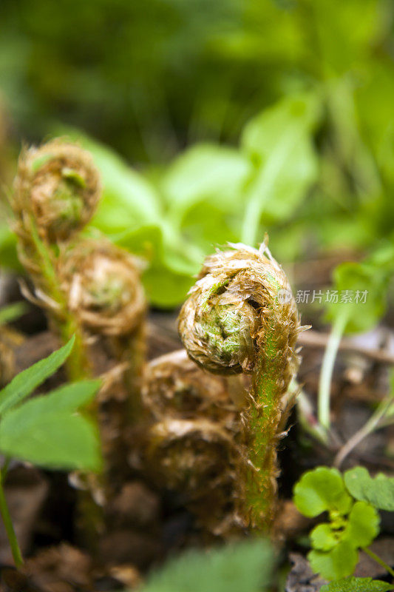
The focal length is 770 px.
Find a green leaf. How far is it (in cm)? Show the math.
Position in the image: (205, 179)
Endpoints: (163, 194), (250, 163)
Size in pixels = √((250 − 163)² + (194 − 163)²) = 92 px
True size ≈ 4.4 cm
Depth = focal length × true size / size in pixels = 770 × 4.4 / 92 = 36.8 cm
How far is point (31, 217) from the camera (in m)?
0.238
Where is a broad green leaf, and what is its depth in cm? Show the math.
Position in the image: (279, 161)
Endpoints: (253, 241), (298, 96)
Size in pixels = √((298 − 253)² + (241 − 96)²) = 152 px
True size ≈ 7.3 cm
Depth = focal length × true size / size in pixels = 770 × 7.3 / 152 = 37.0 cm
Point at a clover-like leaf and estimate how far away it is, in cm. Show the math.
Position in the image: (321, 492)
Endpoints: (294, 491), (348, 493)
Size in pixels = √((348 − 294)² + (493 − 491)²) = 54 px
True size ≈ 1.6 cm
Depth = focal length × true size / size in pixels = 770 × 1.6 / 54 = 22.8 cm
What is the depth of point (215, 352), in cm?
20.3
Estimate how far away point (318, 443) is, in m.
0.254
